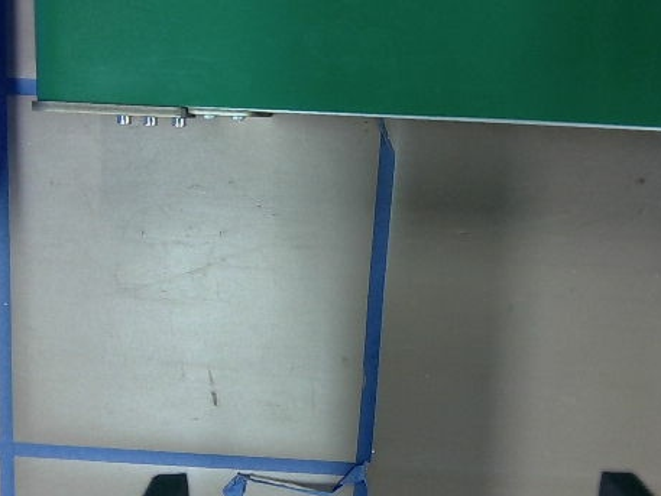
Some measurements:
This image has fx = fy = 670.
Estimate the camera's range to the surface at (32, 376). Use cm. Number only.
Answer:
44.8
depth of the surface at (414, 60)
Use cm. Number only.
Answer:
33.7
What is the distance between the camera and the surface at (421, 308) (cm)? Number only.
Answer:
43.4
